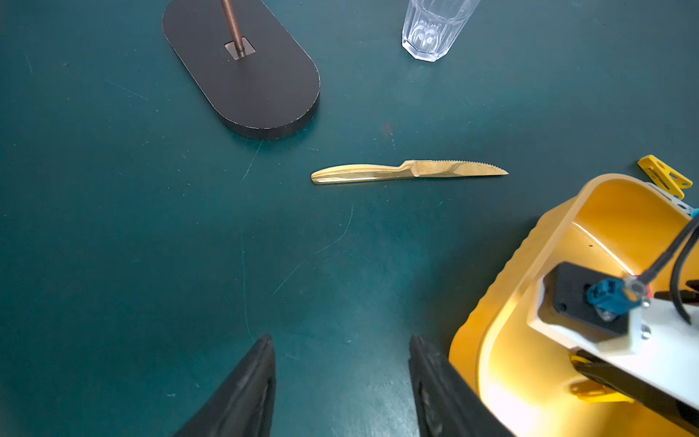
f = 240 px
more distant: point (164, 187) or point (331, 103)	Point (331, 103).
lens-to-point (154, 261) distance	8.2 in.
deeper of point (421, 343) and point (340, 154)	Point (340, 154).
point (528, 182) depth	10.9 in.
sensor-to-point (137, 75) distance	10.4 in.
